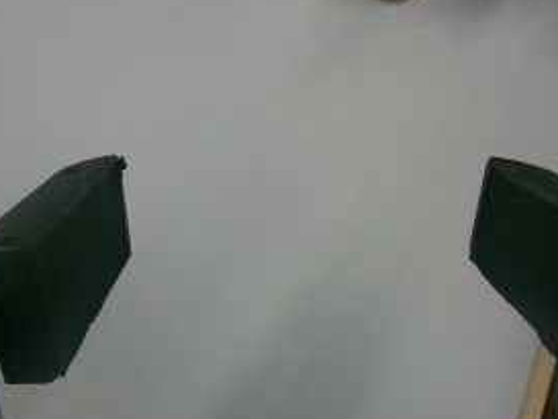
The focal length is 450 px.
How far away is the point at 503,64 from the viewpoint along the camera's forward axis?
0.317 m

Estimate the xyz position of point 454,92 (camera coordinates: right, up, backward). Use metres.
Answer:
(0.116, 0.077, -0.292)

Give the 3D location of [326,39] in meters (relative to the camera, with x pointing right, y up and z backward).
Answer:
(0.033, 0.119, -0.311)

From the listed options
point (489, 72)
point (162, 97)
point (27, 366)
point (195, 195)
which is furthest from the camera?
point (489, 72)

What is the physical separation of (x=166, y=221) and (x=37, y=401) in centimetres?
8.9

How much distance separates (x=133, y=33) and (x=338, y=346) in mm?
238

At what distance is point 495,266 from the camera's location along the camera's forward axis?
0.093 m

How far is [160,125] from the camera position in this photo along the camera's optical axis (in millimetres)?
247

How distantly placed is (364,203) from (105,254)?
0.163 m

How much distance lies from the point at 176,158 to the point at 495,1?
308 millimetres

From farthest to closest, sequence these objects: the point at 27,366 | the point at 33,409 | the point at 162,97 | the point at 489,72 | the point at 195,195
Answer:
the point at 489,72 > the point at 162,97 > the point at 195,195 > the point at 33,409 > the point at 27,366

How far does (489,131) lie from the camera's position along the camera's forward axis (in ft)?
0.898

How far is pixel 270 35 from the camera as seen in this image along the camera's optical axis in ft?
1.007

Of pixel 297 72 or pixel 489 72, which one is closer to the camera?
pixel 297 72

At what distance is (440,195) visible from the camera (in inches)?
9.43

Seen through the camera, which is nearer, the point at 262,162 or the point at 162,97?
the point at 262,162

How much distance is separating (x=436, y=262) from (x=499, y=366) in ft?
0.170

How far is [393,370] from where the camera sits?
0.598 ft

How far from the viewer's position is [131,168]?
0.227m

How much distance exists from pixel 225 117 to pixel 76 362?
0.489ft

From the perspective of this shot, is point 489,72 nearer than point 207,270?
No

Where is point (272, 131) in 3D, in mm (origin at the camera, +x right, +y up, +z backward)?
(-4, 44, -254)

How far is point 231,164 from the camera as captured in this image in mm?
236
